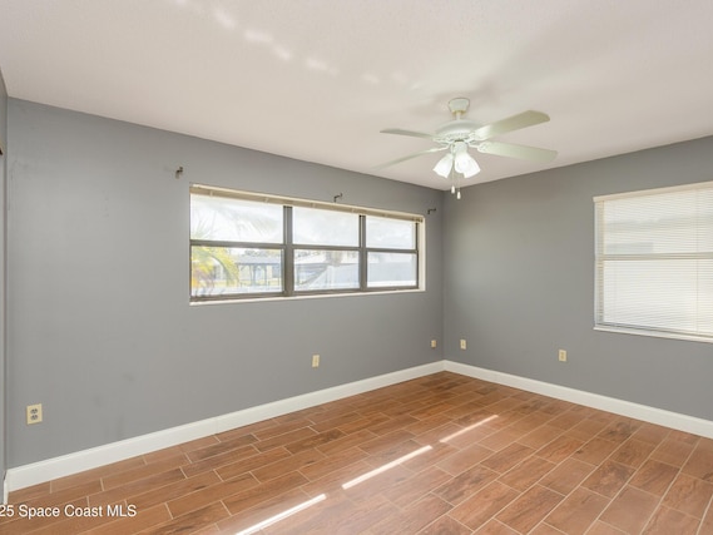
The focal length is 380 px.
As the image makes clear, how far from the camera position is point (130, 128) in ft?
9.23

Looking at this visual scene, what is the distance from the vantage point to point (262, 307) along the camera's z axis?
3450mm

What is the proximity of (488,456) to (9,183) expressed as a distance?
11.9ft

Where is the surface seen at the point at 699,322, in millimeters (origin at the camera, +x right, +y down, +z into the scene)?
(2849, 457, 3048)

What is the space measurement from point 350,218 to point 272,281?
1.15 meters

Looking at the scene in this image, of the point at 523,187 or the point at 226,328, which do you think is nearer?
the point at 226,328

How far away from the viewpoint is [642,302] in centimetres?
339

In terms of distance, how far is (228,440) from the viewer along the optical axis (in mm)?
3034

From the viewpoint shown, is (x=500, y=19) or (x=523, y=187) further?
(x=523, y=187)

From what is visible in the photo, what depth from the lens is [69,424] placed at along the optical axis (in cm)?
259

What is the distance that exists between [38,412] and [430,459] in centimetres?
261

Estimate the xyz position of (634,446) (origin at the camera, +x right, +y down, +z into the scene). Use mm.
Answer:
(2126, 1368, 2824)

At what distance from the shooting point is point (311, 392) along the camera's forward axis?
375 cm

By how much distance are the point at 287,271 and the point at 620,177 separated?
3244mm

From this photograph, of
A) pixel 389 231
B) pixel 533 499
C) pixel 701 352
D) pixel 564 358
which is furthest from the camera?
pixel 389 231

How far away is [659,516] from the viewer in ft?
6.67

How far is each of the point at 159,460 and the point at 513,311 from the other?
3654 mm

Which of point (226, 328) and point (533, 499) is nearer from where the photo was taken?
point (533, 499)

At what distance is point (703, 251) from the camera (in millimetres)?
3017

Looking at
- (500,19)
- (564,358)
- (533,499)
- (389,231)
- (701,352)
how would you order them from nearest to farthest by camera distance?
1. (500,19)
2. (533,499)
3. (701,352)
4. (564,358)
5. (389,231)

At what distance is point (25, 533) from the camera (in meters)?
2.03

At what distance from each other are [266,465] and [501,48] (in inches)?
113

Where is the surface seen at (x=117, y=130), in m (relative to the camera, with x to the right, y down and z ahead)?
(-1.70, -0.97, 2.76)
